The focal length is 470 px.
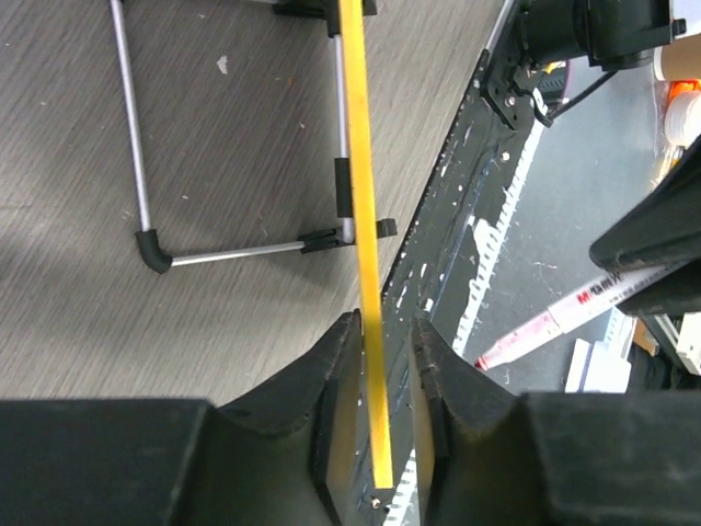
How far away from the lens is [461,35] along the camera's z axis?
0.425m

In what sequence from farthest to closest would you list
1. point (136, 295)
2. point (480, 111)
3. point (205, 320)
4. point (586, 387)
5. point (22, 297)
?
point (586, 387) > point (480, 111) > point (205, 320) > point (136, 295) > point (22, 297)

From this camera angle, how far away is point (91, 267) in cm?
25.7

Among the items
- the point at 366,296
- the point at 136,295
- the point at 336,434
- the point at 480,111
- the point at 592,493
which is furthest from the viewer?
the point at 480,111

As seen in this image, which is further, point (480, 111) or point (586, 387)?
point (586, 387)

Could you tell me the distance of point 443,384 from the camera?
86 mm

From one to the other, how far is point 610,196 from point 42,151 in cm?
68.3

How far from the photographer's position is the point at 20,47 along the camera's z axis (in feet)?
0.755

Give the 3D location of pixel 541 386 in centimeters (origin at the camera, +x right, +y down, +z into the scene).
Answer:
(24.3, 15.6, 58.0)

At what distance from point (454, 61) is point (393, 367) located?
0.912ft

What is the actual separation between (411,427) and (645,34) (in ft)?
1.293

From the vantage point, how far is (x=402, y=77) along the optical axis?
0.384 meters

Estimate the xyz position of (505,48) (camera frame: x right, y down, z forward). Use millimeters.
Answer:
(153, -211, 454)

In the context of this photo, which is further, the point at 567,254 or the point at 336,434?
the point at 567,254

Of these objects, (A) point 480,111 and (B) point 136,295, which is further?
(A) point 480,111

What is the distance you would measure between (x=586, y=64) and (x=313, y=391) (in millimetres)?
640

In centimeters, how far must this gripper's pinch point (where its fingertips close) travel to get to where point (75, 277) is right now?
18.3

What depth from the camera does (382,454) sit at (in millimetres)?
150

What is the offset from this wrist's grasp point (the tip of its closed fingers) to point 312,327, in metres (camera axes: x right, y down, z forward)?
(-0.037, 0.028, 0.201)

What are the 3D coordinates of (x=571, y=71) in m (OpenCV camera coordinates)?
(0.269, -0.233, 0.554)

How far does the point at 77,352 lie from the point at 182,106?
0.473 ft

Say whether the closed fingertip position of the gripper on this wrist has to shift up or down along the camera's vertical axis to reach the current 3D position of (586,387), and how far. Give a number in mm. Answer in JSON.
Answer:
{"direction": "down", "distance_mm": 157}

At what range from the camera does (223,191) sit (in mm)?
298

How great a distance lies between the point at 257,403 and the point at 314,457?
2.6 centimetres

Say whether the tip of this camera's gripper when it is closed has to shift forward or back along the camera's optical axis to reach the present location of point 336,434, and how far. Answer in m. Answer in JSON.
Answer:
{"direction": "back", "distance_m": 0.069}

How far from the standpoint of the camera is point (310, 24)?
324 millimetres

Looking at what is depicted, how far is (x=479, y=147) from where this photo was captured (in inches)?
17.93
